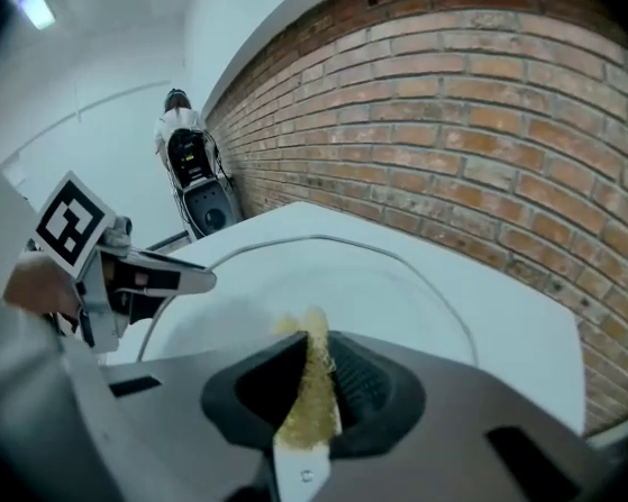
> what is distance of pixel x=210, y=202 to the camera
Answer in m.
1.150m
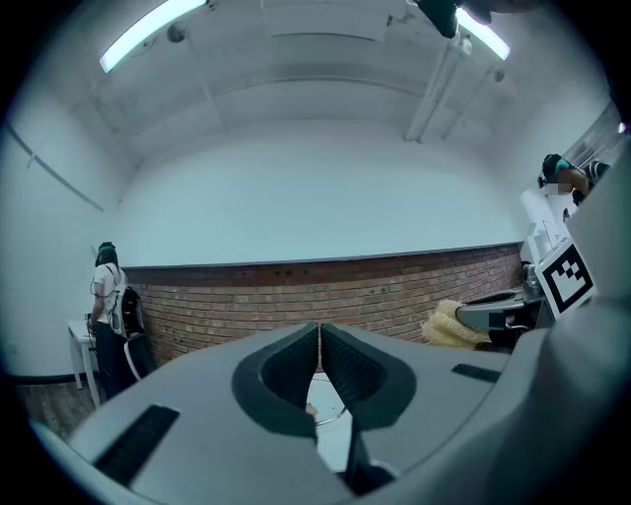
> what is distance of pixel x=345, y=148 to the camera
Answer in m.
1.216m
